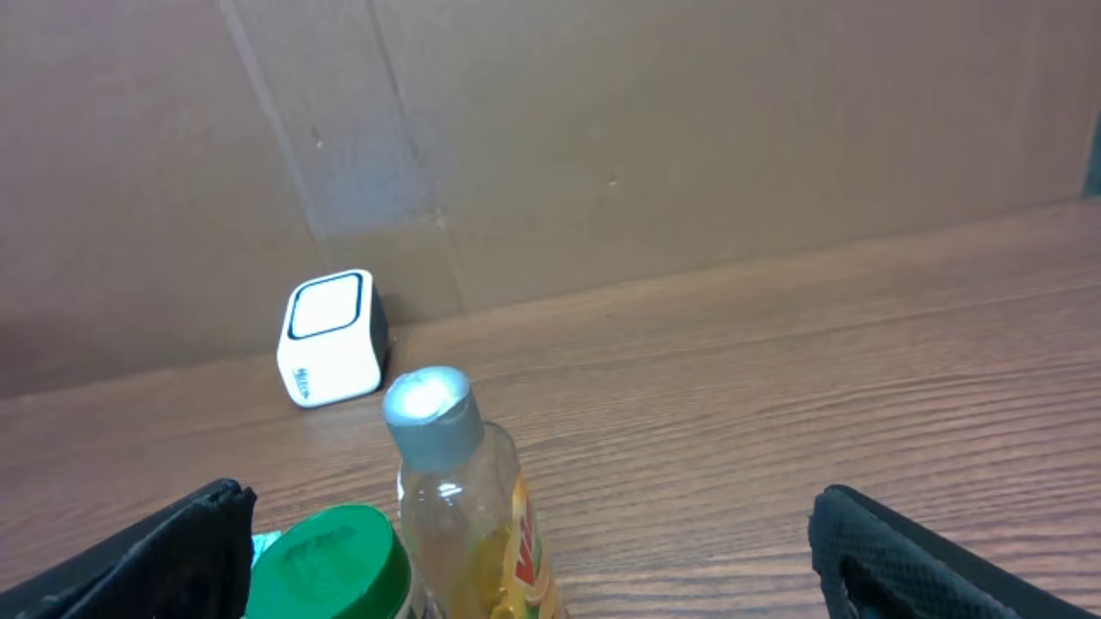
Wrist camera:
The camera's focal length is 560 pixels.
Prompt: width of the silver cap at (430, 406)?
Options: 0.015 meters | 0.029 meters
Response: 0.029 meters

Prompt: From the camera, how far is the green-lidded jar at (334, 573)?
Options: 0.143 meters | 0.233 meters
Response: 0.233 meters

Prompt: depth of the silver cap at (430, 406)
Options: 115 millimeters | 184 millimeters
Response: 184 millimeters

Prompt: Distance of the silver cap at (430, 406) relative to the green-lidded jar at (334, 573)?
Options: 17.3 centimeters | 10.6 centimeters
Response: 10.6 centimeters

